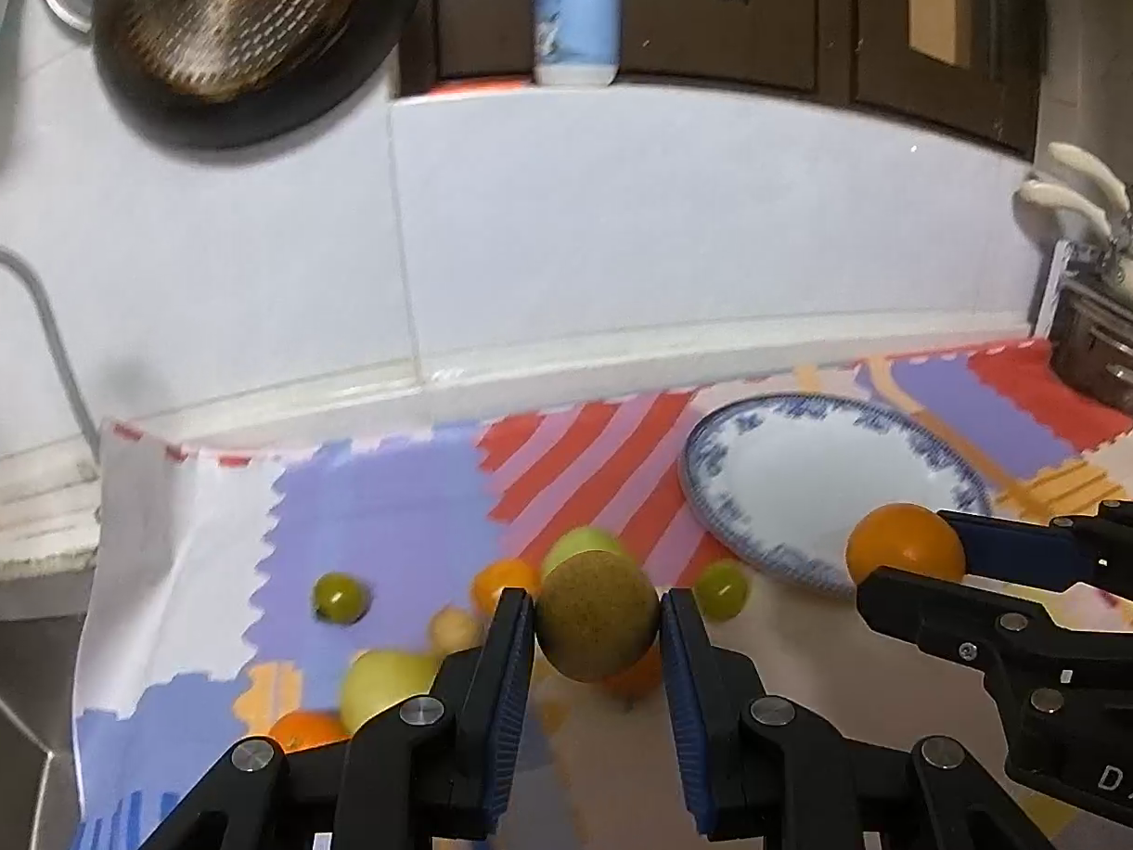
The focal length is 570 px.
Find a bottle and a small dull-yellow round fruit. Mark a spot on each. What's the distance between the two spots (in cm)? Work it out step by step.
Bottle: pixel (579, 19), depth ≈ 29.8 cm
Small dull-yellow round fruit: pixel (599, 601), depth ≈ 11.2 cm
Difference in the image plane ≈ 32.2 cm
Depth difference = 29.8 - 11.2 = 18.6 cm
Total distance = sqrt(difference in the image plane^2 + depth difference^2) = sqrt(32.2^2 + 18.6^2) = 37.2 cm
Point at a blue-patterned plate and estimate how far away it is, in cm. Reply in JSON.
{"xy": [779, 476], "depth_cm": 37.3}
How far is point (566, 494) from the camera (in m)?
0.36
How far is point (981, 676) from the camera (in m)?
0.23
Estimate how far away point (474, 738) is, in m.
0.07
